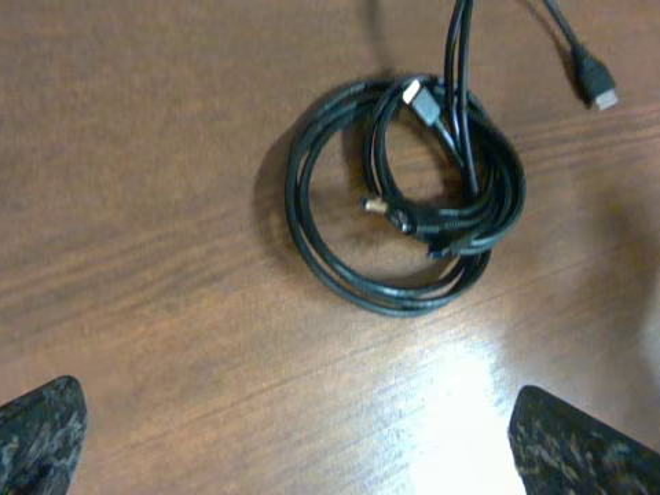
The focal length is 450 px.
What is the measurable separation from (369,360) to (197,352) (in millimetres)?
96

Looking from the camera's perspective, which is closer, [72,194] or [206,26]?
[72,194]

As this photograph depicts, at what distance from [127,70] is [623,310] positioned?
0.37m

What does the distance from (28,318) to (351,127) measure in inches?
7.92

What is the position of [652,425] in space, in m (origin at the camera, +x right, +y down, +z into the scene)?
(0.230, 0.127, 0.328)

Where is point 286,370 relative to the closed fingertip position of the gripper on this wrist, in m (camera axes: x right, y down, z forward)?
(-0.017, 0.032, 0.142)

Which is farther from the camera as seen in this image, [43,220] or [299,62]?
[299,62]

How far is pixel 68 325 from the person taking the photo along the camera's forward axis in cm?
20.2

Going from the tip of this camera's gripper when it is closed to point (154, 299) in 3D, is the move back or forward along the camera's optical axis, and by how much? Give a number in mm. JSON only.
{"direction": "forward", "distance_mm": 123}

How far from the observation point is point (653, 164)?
0.38 metres

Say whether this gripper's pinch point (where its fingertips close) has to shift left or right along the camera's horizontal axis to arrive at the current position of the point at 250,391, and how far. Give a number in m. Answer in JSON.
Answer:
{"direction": "left", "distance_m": 0.035}

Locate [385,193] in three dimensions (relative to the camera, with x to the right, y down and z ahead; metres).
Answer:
(0.031, -0.031, 0.258)

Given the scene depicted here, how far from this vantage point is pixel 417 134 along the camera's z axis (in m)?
0.29

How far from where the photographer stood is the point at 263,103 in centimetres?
25.7

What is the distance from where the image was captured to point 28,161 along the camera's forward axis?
0.21 m

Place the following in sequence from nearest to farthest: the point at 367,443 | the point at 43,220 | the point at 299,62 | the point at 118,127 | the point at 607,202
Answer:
1. the point at 43,220
2. the point at 118,127
3. the point at 367,443
4. the point at 299,62
5. the point at 607,202

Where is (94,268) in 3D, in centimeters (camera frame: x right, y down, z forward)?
(-11.4, 1.0, 21.0)

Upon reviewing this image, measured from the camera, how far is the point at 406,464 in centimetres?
25.3

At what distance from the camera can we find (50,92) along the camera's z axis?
0.707 feet

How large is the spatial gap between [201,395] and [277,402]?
39mm

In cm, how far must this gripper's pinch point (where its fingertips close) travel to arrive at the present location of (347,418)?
16.2

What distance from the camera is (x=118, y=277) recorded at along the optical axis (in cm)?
21.4

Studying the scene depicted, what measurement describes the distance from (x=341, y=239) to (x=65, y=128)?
0.512ft

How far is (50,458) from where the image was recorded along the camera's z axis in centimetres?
7.9

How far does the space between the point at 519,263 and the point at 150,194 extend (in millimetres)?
237

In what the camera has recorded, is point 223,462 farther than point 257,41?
No

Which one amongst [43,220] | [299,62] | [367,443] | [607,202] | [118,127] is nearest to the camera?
[43,220]
